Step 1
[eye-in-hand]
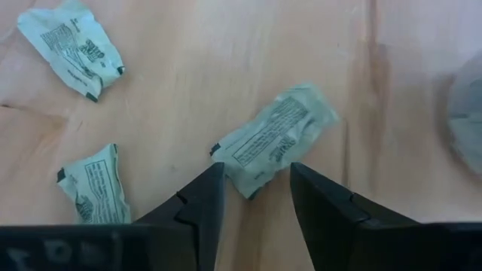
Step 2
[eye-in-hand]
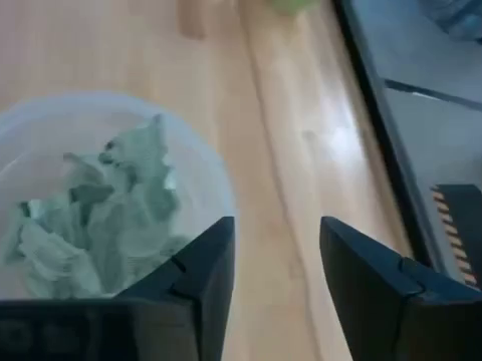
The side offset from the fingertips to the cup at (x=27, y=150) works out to 10.3 centimeters to the left.
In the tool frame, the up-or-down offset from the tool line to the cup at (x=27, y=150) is 2.0 centimeters up.
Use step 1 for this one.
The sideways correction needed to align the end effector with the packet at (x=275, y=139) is 0.6 centimeters to the right.
